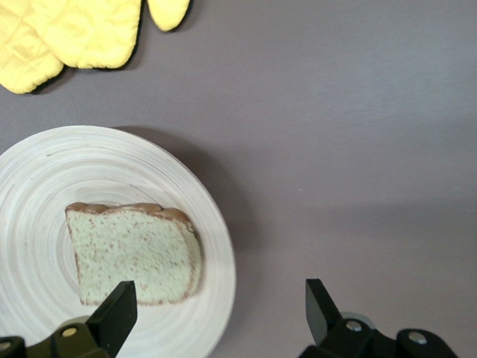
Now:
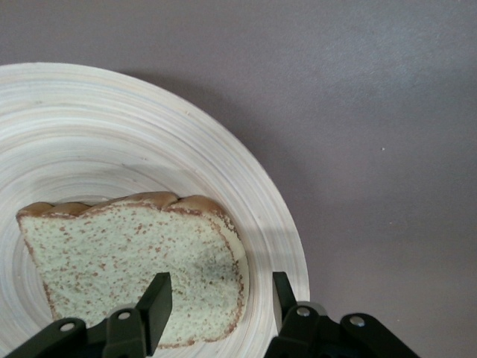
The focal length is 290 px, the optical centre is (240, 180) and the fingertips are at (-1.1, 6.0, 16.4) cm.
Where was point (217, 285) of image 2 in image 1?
[179, 265]
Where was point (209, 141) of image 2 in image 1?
[180, 177]
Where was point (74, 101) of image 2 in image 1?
[106, 146]
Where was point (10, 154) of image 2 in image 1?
[66, 171]
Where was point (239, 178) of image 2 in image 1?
[197, 201]
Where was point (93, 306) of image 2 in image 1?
[103, 271]
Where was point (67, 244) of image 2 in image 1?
[92, 230]
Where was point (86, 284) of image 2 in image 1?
[100, 257]
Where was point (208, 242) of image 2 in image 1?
[175, 237]
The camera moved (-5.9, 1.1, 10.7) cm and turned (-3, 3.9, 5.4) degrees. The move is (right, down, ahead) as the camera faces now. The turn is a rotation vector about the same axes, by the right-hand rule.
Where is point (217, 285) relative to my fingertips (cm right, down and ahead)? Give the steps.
In image 1: (179, 265)
Lens distortion: small
Without the rotation = (179, 265) rotated by (3, -3.9, -5.4) degrees = (167, 256)
Shift in x = 167 − 217 = -50 px
Pixels from centre = 167 − 240 = -73 px
Depth = (focal length × move right − pixels from centre × move ahead) ÷ shift = (290 × (-5.9) − (-73) × 10.7) ÷ (-50) = (-1711 − (-781.1)) ÷ (-50) = -929.9 ÷ (-50) = 18.6 cm
Right of the camera = (x − centre x) × depth ÷ focal length = (217 − 240) × 18.6 ÷ 290 = -1.5 cm
Down from the camera = (y − centre y) × depth ÷ focal length = (285 − 180) × 18.6 ÷ 290 = 6.7 cm
From the fingertips = (right, down, depth) − fingertips = (-1.5, 6.7, 18.6) − (-1.1, 6.0, 16.4) = (-0.4, 0.7, 2.2) cm
Between the fingers? no
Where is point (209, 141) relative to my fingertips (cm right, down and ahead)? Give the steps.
In image 1: (180, 177)
Lens distortion: small
Without the rotation = (180, 177) rotated by (3, -3.9, -5.4) degrees = (158, 168)
Shift in x = 158 − 209 = -51 px
Pixels from centre = 158 − 240 = -82 px
Depth = (focal length × move right − pixels from centre × move ahead) ÷ shift = (290 × (-5.9) − (-82) × 10.7) ÷ (-51) = (-1711 − (-877.4)) ÷ (-51) = -833.6 ÷ (-51) = 16.3 cm
Right of the camera = (x − centre x) × depth ÷ focal length = (209 − 240) × 16.3 ÷ 290 = -1.7 cm
Down from the camera = (y − centre y) × depth ÷ focal length = (141 − 180) × 16.3 ÷ 290 = -2.2 cm
From the fingertips = (right, down, depth) − fingertips = (-1.7, -2.2, 16.3) − (-1.1, 6.0, 16.4) = (-0.6, -8.2, -0.1) cm
Between the fingers? no
